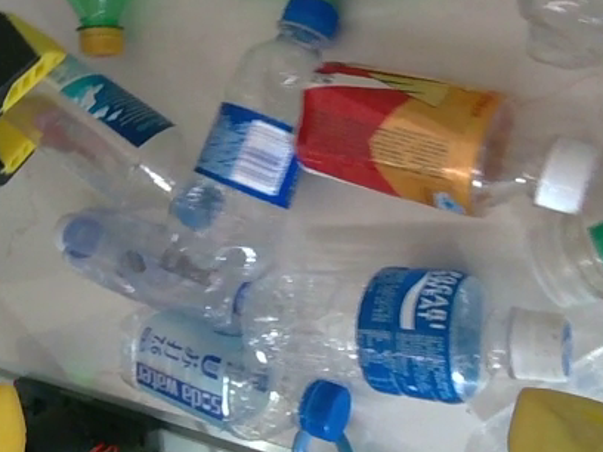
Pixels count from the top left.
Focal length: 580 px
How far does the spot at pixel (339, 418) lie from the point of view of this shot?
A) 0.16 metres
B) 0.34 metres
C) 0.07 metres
B)
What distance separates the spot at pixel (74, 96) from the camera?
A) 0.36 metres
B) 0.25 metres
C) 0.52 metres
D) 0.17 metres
A)
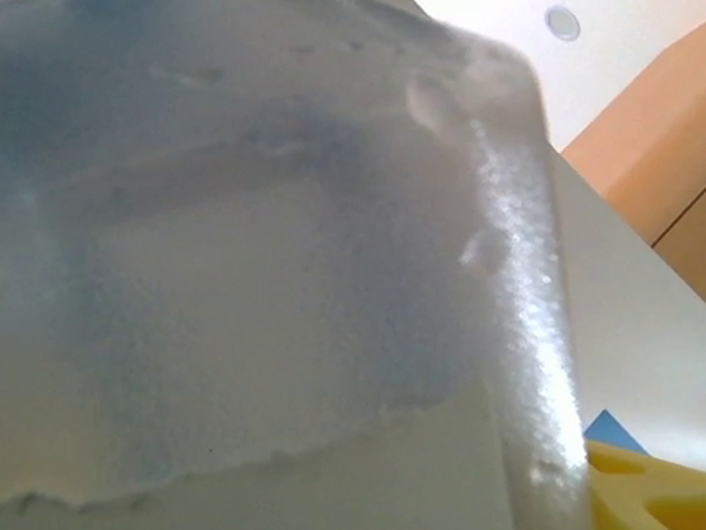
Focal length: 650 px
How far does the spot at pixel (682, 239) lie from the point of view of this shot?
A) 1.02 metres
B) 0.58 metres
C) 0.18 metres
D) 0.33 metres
A)
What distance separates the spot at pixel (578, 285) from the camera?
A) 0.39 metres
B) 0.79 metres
B)
